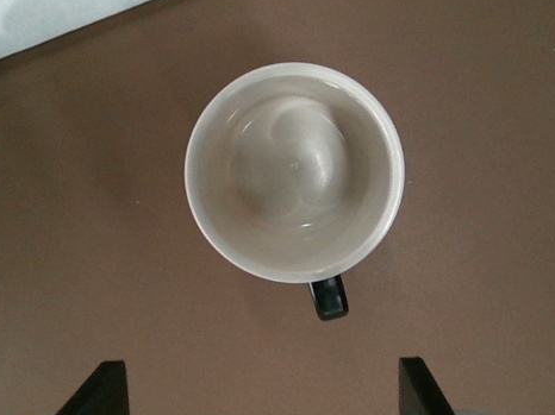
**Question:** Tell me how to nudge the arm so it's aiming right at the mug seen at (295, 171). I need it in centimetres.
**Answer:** Right: 1.3 centimeters / up: 6.2 centimeters.

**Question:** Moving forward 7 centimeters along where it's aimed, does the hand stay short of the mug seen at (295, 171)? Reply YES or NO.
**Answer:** YES.

